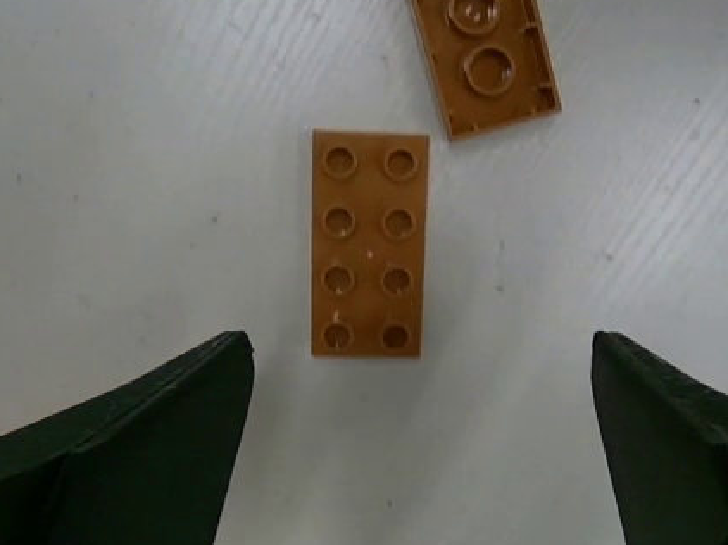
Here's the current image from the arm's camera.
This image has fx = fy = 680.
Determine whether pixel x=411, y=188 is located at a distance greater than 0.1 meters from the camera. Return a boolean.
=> true
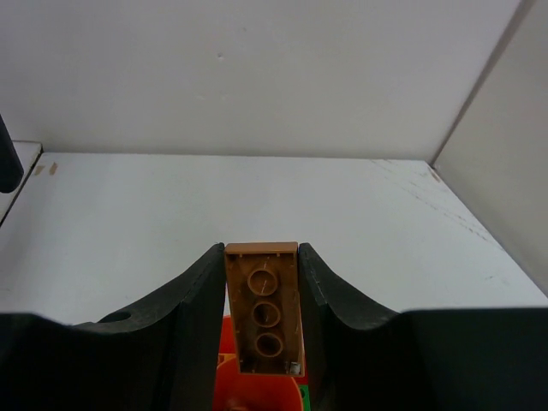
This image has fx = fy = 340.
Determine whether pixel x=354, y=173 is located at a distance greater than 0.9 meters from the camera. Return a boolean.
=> false
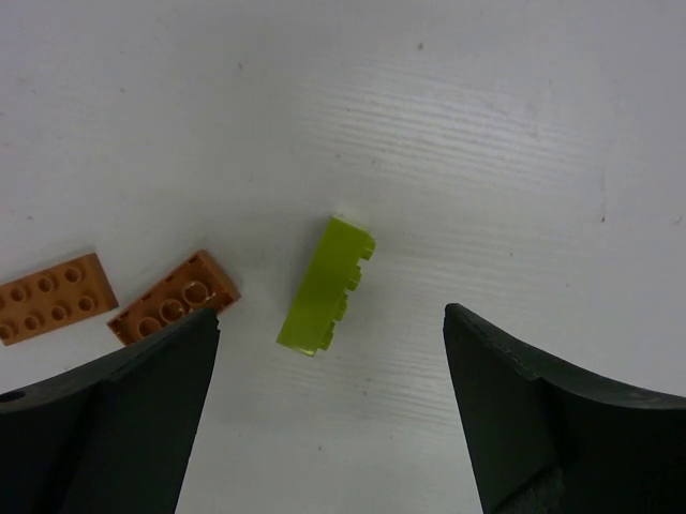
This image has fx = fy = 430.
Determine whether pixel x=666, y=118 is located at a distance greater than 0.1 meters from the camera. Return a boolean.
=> true
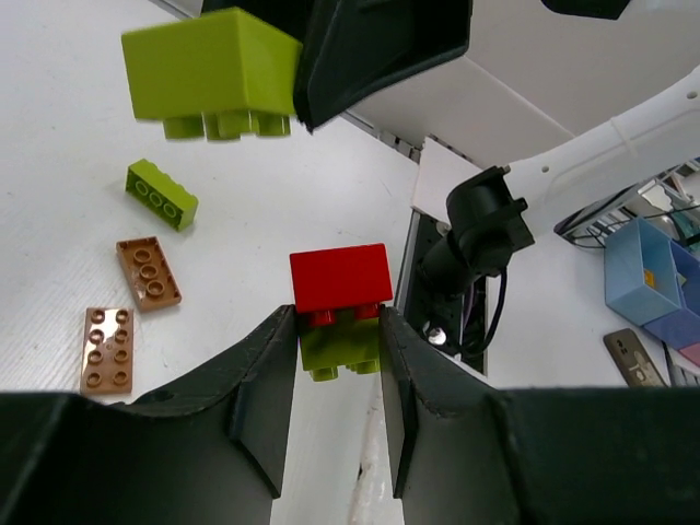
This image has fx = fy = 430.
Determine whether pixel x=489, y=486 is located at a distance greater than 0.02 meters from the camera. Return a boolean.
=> true
